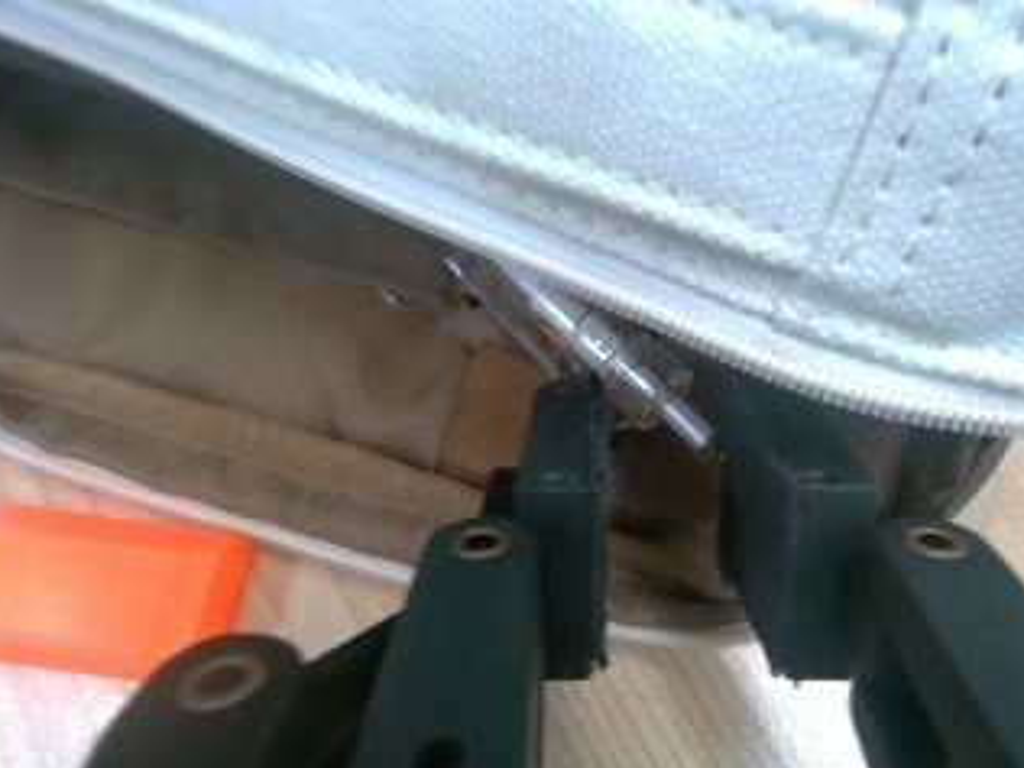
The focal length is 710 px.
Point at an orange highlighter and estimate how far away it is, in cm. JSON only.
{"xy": [59, 591], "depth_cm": 11.0}
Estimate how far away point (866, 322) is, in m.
0.064
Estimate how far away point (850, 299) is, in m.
0.063
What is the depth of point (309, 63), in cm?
6.8
